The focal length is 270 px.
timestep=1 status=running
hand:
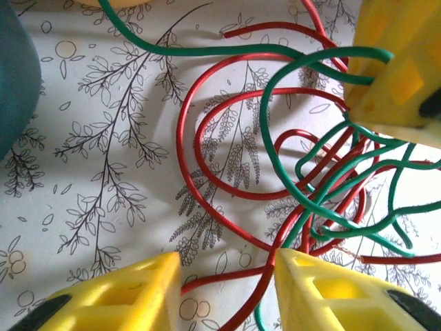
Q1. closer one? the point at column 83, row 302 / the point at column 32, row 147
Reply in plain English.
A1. Looking at the point at column 83, row 302 and the point at column 32, row 147, the camera sits closer to the point at column 83, row 302.

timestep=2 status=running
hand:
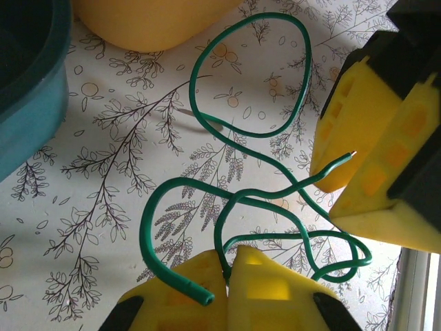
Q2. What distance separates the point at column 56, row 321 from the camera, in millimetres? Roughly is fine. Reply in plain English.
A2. Along the camera's viewing axis, the point at column 56, row 321 is 120 mm out.

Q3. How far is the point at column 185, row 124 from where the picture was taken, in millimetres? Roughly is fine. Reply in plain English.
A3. The distance from the camera to the point at column 185, row 124 is 168 mm.

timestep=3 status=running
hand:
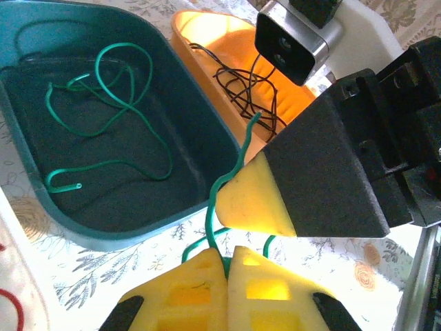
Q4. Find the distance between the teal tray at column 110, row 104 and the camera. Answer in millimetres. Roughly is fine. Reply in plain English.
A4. The teal tray at column 110, row 104 appears at a camera distance of 291 mm.

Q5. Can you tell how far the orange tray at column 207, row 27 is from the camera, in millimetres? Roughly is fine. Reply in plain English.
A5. The camera sees the orange tray at column 207, row 27 at a depth of 387 mm.

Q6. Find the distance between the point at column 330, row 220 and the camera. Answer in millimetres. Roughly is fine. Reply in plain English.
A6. Relative to the camera, the point at column 330, row 220 sits at a depth of 98 mm.

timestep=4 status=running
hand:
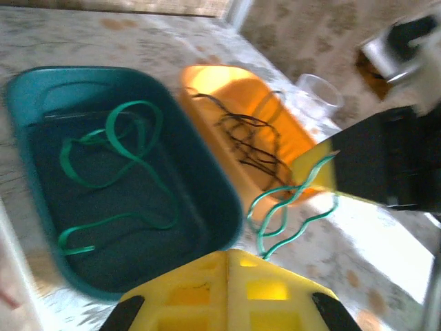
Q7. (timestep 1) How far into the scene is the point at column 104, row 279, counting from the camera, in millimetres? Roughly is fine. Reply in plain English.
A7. The depth of the point at column 104, row 279 is 73 mm.

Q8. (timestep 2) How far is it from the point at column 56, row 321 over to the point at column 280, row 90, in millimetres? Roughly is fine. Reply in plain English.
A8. The distance of the point at column 56, row 321 from the point at column 280, row 90 is about 192 mm.

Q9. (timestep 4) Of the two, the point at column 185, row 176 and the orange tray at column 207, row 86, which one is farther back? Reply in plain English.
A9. Out of the point at column 185, row 176 and the orange tray at column 207, row 86, the one further from the camera is the orange tray at column 207, row 86.

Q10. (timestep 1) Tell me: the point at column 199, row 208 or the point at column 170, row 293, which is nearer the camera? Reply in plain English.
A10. The nearer to the camera, of the point at column 199, row 208 and the point at column 170, row 293, is the point at column 170, row 293.

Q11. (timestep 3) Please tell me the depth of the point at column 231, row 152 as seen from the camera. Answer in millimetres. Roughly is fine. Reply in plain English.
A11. The point at column 231, row 152 is at a depth of 253 mm.

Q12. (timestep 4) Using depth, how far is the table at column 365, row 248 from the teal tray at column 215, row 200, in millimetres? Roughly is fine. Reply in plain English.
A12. As the crow flies, the table at column 365, row 248 to the teal tray at column 215, row 200 is 262 mm.

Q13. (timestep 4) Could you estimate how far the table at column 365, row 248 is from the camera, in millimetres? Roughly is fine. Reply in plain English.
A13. The table at column 365, row 248 lies at roughly 398 mm from the camera.

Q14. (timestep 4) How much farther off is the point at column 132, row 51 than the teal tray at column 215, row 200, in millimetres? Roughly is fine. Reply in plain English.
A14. Taking the teal tray at column 215, row 200 as the reference, the point at column 132, row 51 is farther away by 169 mm.

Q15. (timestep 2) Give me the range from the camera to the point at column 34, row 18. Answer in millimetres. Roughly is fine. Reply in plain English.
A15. The distance from the camera to the point at column 34, row 18 is 122 mm.

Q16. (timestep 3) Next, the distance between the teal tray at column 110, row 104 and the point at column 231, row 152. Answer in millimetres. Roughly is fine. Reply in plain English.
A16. The point at column 231, row 152 lies at a distance from the teal tray at column 110, row 104 of about 147 mm.

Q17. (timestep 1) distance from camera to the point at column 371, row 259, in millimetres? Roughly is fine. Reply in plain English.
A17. The range from the camera to the point at column 371, row 259 is 136 mm.

